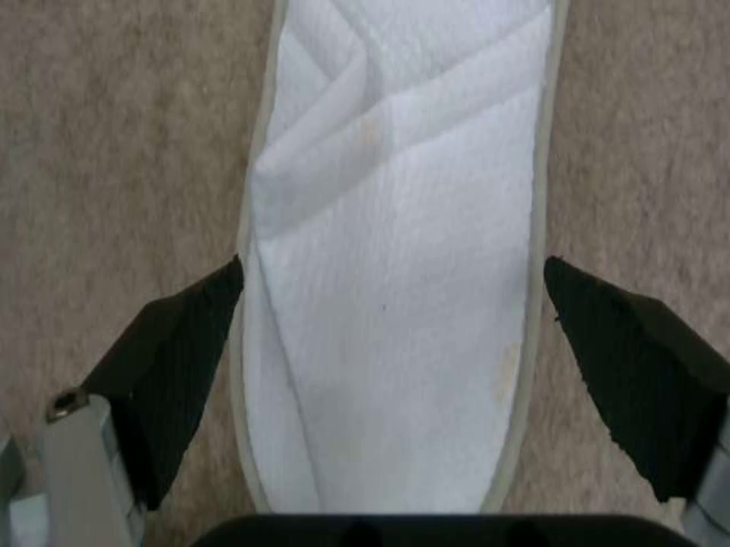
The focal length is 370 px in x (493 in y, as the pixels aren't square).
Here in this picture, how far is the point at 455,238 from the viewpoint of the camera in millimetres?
131

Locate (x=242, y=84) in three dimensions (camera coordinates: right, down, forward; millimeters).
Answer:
(-47, -55, 139)

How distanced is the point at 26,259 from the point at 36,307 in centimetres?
1.6

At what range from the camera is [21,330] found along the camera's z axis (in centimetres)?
16.5

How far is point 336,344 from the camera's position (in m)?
0.135

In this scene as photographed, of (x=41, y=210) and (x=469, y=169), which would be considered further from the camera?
(x=41, y=210)

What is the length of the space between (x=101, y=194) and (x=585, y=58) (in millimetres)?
190

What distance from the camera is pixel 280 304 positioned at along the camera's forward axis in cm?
13.0

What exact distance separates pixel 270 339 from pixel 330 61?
0.259ft

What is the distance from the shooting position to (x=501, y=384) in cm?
14.1

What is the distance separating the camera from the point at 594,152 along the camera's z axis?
12.9 cm

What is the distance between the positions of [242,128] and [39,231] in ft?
0.322

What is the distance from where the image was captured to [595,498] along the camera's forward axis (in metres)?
0.146

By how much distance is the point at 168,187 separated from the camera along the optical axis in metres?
0.148

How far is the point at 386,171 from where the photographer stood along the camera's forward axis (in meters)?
0.130

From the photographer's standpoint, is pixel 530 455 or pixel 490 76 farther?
pixel 530 455

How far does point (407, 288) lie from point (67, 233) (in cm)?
14.5

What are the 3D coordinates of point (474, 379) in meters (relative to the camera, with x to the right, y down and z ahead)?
(0.042, 0.030, 0.140)

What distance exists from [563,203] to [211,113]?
0.135m

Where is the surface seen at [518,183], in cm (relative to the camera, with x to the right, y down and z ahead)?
(5.3, -2.4, 12.5)
